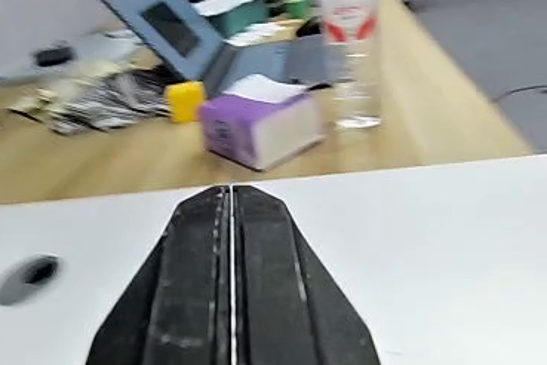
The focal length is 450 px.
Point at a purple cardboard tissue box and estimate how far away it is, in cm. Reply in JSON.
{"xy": [263, 120], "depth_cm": 49.3}
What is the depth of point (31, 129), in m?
0.81
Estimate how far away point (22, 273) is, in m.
0.39
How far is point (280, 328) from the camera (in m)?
0.06
